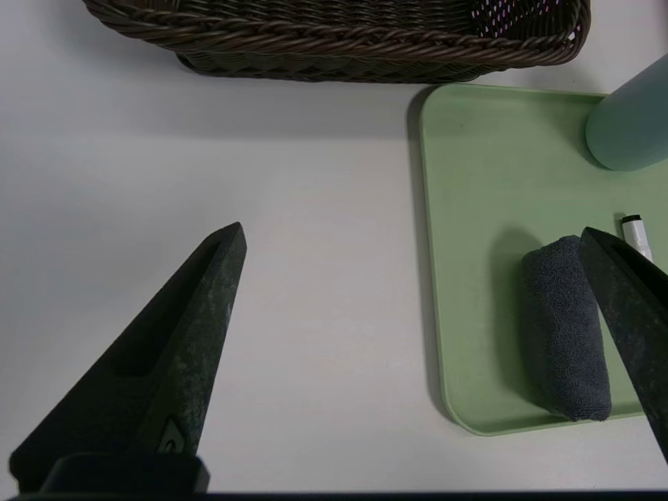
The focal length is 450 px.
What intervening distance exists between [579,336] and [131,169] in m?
0.320

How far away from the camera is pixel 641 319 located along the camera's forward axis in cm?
8.6

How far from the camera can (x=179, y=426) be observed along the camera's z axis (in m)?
0.080

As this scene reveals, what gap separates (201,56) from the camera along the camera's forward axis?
0.293 meters

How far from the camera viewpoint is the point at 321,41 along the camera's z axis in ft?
0.816

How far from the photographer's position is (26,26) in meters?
0.324

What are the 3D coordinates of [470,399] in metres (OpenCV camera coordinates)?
(0.099, 0.108, 0.316)

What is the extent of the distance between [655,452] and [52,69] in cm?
52.6

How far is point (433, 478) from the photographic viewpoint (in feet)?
0.994

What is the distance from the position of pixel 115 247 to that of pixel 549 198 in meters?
0.327

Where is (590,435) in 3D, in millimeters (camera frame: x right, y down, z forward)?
(196, 142, 324)

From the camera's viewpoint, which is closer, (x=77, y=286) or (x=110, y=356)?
(x=110, y=356)

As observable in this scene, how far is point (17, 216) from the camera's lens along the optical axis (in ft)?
0.984

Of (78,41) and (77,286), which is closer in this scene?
(77,286)

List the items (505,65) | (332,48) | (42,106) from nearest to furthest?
(332,48)
(505,65)
(42,106)

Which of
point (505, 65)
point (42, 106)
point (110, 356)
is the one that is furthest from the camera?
point (42, 106)

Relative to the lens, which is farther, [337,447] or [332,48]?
[337,447]

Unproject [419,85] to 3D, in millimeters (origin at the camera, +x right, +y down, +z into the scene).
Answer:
(70, -134, 361)

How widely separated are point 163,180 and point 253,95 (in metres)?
0.090

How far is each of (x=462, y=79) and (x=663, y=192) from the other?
8.34 inches

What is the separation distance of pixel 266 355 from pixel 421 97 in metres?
0.233

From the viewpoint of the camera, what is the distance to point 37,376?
28.4 centimetres

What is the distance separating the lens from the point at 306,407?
0.989 feet
